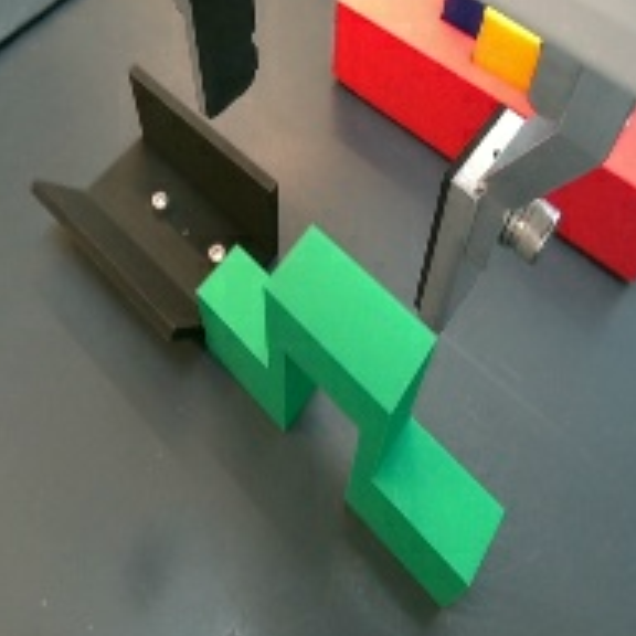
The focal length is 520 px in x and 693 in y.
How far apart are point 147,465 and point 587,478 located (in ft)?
0.76

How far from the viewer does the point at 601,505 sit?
0.904 feet

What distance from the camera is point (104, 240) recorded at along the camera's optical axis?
0.29m

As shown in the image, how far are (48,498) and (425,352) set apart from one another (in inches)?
7.93

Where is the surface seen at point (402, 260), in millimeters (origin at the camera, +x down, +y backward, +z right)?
(-28, -330, 53)

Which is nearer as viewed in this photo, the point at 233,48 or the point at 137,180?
the point at 233,48

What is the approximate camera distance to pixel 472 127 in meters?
0.34

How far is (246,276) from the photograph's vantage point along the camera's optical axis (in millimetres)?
267

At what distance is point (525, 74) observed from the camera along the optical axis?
0.31m

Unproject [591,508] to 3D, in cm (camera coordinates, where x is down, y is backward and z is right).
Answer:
(7.4, -27.4, 14.1)

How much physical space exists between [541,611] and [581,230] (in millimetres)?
173

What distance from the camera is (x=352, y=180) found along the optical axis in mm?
353

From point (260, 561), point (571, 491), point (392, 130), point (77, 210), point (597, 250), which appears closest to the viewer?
point (260, 561)

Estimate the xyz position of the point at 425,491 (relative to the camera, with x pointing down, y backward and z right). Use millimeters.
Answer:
(56, -228, 46)

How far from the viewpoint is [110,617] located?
0.798ft

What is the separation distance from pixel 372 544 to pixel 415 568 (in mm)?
24

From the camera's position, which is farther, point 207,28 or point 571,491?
point 571,491

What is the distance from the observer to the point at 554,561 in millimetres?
263

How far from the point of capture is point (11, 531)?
0.26 m

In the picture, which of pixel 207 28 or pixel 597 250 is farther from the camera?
pixel 597 250

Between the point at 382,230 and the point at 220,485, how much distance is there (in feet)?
0.52

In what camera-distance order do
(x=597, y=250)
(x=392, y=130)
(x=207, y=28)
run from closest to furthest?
(x=207, y=28), (x=597, y=250), (x=392, y=130)

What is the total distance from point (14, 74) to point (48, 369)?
8.06 inches
